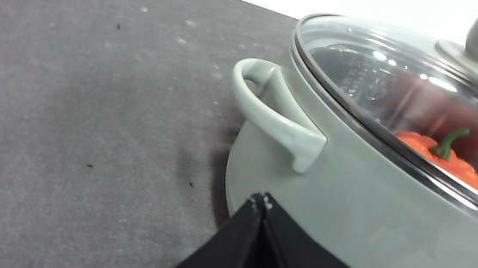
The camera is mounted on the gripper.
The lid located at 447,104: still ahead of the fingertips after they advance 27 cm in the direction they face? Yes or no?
No.
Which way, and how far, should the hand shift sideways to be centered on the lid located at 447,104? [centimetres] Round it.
16 cm to the right.
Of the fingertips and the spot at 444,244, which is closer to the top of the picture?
The fingertips.
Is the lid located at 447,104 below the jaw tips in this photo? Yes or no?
No.
